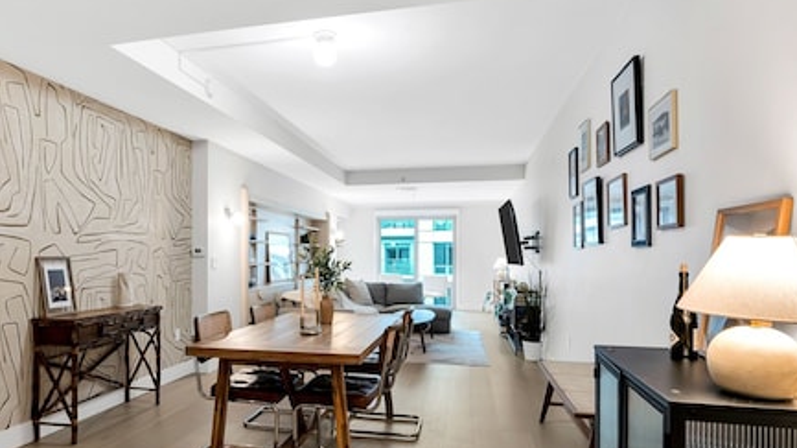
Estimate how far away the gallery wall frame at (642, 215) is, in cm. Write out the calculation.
Edges: (640, 186), (640, 247)
True span: about 29.4 cm
Span in the image = 247 - 186 = 61 px
Focal length: about 530 px
Distance = focal length * true span / span in the image = 530 * 29.4 / 61 = 255.4 cm
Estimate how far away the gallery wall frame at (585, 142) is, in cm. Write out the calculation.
Edges: (584, 120), (584, 172)
True span: about 38.0 cm
Span in the image = 172 - 120 = 52 px
Distance = focal length * true span / span in the image = 530 * 38.0 / 52 = 387.3 cm
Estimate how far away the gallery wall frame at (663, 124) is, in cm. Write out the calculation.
Edges: (663, 95), (663, 156)
True span: about 26.7 cm
Span in the image = 156 - 95 = 61 px
Distance = focal length * true span / span in the image = 530 * 26.7 / 61 = 232.0 cm
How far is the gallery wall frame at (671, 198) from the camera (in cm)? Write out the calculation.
Edges: (669, 176), (669, 229)
True span: about 22.3 cm
Span in the image = 229 - 176 = 53 px
Distance = focal length * true span / span in the image = 530 * 22.3 / 53 = 223.0 cm
